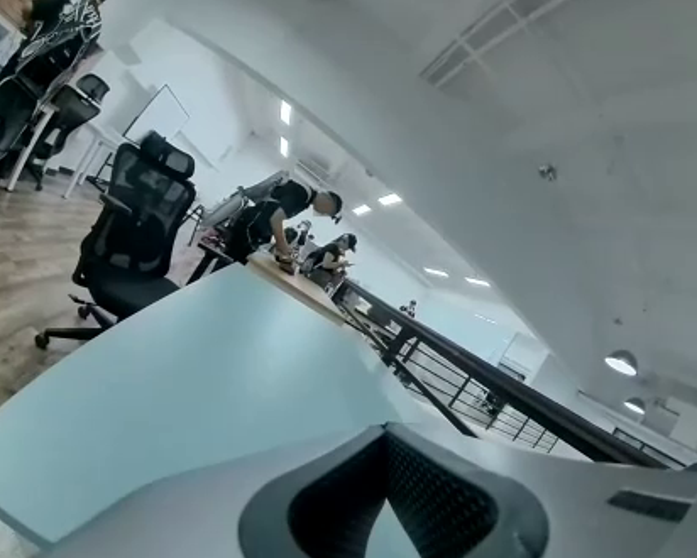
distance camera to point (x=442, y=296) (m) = 6.28
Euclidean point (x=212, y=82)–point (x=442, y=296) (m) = 6.81
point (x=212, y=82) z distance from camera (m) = 3.77
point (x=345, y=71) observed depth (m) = 2.37
